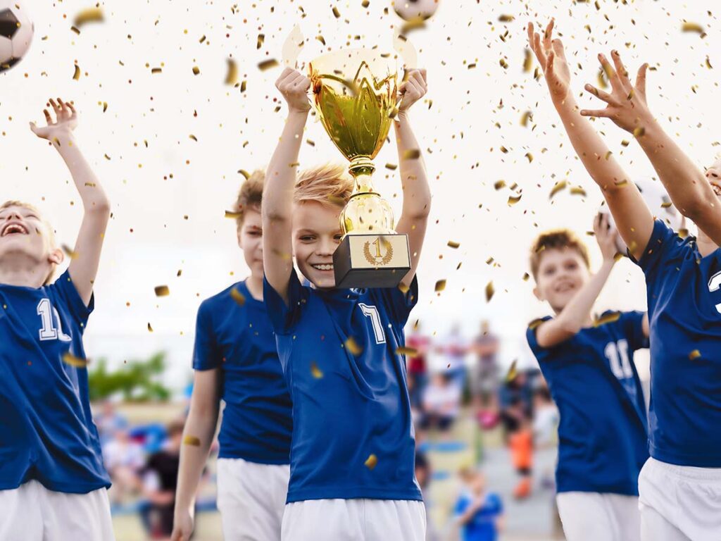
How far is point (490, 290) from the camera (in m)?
3.44
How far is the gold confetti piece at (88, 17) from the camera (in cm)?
346.5
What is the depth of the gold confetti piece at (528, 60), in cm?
346.9
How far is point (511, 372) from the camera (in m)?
3.54
